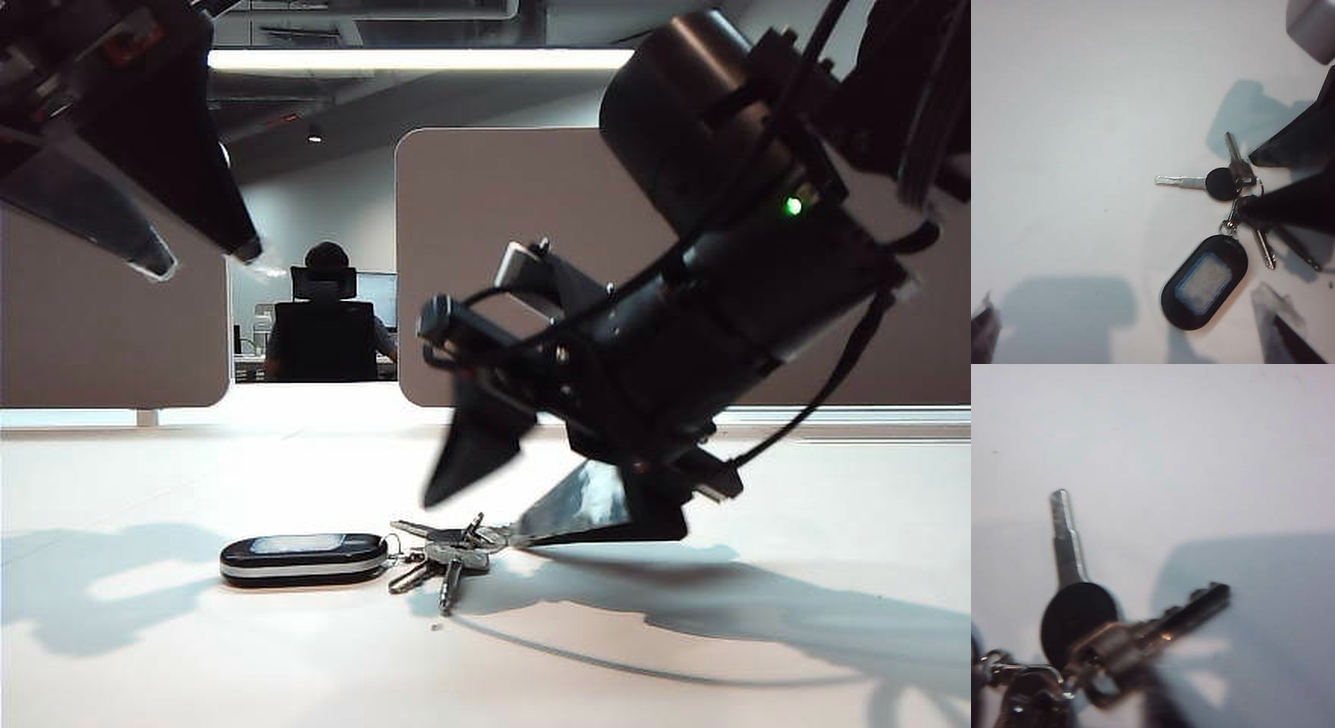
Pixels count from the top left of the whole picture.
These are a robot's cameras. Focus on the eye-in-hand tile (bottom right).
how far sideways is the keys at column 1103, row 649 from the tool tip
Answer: 10 millimeters right
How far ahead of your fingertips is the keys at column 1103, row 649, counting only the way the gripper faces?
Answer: ~11 millimeters
